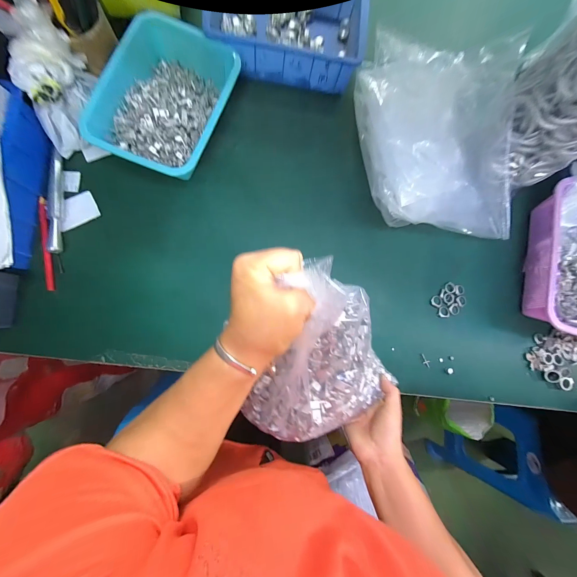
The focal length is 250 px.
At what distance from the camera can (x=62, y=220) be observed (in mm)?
444

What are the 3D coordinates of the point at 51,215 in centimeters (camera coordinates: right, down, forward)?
(-41.5, -12.8, 44.3)

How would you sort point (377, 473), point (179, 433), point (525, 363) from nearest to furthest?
point (179, 433), point (377, 473), point (525, 363)

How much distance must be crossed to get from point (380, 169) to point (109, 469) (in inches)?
21.98

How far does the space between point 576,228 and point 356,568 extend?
714 mm

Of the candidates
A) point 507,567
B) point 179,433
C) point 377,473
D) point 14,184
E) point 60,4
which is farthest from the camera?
point 507,567

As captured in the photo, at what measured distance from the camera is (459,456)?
971mm

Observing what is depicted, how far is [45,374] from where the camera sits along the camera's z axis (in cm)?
65.5

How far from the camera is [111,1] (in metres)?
0.47

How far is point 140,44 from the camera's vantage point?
442mm

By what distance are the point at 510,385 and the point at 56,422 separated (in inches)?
63.59

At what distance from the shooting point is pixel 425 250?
524 millimetres

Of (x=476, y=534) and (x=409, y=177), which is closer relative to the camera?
(x=409, y=177)

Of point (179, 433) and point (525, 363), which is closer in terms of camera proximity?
point (179, 433)

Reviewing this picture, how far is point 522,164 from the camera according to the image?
49.0cm

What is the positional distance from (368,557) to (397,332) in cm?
36.3

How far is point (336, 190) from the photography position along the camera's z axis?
1.790ft

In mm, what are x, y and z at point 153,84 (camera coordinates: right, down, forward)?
(-243, -366, 454)

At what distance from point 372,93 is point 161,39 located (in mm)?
400

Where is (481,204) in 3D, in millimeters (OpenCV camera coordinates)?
(401, -174, 526)

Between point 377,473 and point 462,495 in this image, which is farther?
point 462,495

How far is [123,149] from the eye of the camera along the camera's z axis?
0.42 metres

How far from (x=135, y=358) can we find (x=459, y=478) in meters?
1.56
